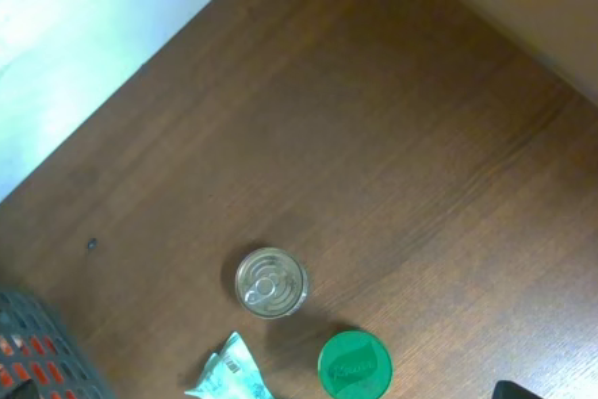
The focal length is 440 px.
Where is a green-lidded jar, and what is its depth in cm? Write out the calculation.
Pixel: (355, 364)
Opposite edges: (318, 369), (393, 369)
Span in the image = 393 − 318 = 75 px
Real span ≈ 6.5 cm
Distance from the camera = focal length × real span ÷ span in the image = 440 × 6.5 ÷ 75 = 38.1 cm
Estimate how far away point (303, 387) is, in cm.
47.5
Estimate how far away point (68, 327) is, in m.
0.548
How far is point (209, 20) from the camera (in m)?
0.583
